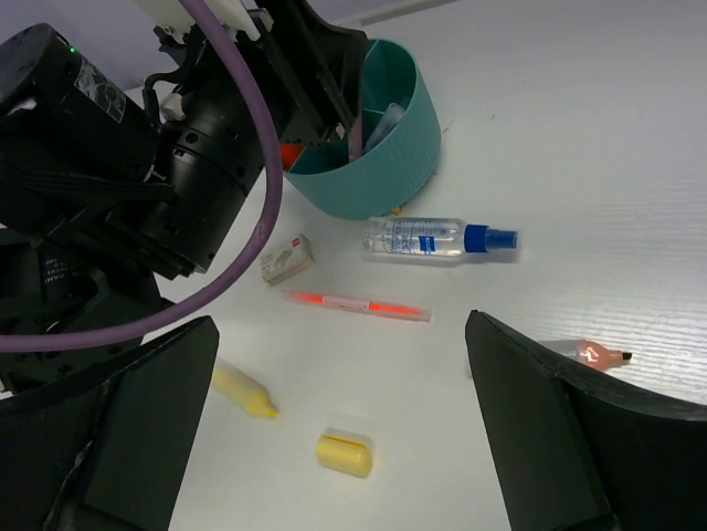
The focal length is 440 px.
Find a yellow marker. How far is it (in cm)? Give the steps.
Pixel: (232, 382)
Endpoints: (235, 403), (253, 379)
Apparent size = sqrt((253 - 235)^2 + (403 - 379)^2) = 30 px
Actual size: about 2.5 cm
Distance = focal length * actual size / apparent size = 440 * 2.5 / 30 = 36.7 cm
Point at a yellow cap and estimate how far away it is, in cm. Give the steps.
Pixel: (343, 454)
Endpoints: (317, 448), (371, 461)
Apparent size = sqrt((371 - 317)^2 + (461 - 448)^2) = 56 px
Actual size: about 4.2 cm
Distance = focal length * actual size / apparent size = 440 * 4.2 / 56 = 33.0 cm
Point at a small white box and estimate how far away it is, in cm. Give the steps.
Pixel: (291, 259)
Endpoints: (262, 274), (310, 246)
Apparent size = sqrt((310 - 262)^2 + (274 - 246)^2) = 56 px
Actual size: about 5.6 cm
Distance = focal length * actual size / apparent size = 440 * 5.6 / 56 = 44.0 cm
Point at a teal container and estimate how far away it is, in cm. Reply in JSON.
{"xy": [365, 188], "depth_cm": 35.7}
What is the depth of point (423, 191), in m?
0.41
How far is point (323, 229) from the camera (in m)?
0.45
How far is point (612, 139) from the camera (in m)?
0.35
